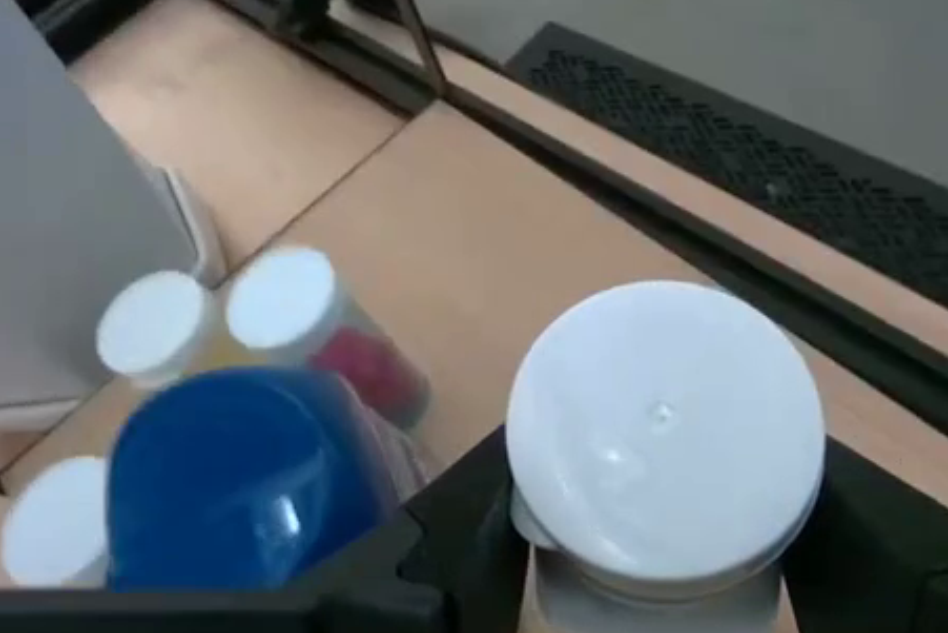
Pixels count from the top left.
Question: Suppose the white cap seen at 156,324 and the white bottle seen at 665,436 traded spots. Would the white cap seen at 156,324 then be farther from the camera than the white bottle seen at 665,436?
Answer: No

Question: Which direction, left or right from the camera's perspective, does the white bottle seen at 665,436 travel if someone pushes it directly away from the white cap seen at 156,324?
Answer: Right

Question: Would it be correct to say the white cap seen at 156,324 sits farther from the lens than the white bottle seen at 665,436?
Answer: Yes

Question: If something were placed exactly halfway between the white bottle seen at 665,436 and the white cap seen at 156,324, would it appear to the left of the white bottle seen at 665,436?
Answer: Yes

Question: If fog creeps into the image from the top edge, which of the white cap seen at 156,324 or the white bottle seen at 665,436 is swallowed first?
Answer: The white cap

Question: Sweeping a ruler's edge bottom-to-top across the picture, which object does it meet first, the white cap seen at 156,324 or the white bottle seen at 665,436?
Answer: The white bottle

